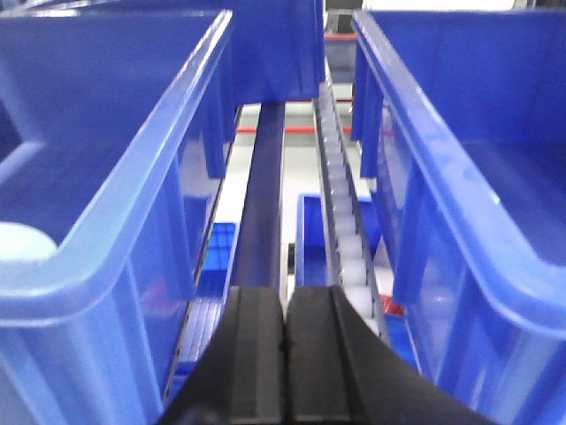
Can you tell how far the dark rail at [266, 196] is from the camera?
A. 48 centimeters
B. 453 centimeters
C. 214 centimeters
D. 101 centimeters
Answer: A
i need the depth for the roller track at [340, 196]
A. 27 centimeters
B. 52 centimeters
Answer: B
Check if point [416, 256] is closer to camera than point [120, 282].
A. No
B. Yes
Answer: A
Identify the one closer to the camera: point [317, 292] or point [550, 203].
A. point [550, 203]
B. point [317, 292]
Answer: B
How far away does point [25, 51] sit from the point where this was shot?
A. 31 centimeters
B. 18 centimeters
C. 55 centimeters
Answer: C
Tell me how far into the scene point [174, 286] sits, measured from the camera.
A. 65 centimeters
B. 31 centimeters
C. 134 centimeters
Answer: B
what is distance of point [427, 116] to the camera
A. 27 centimeters
B. 48 centimeters
Answer: A
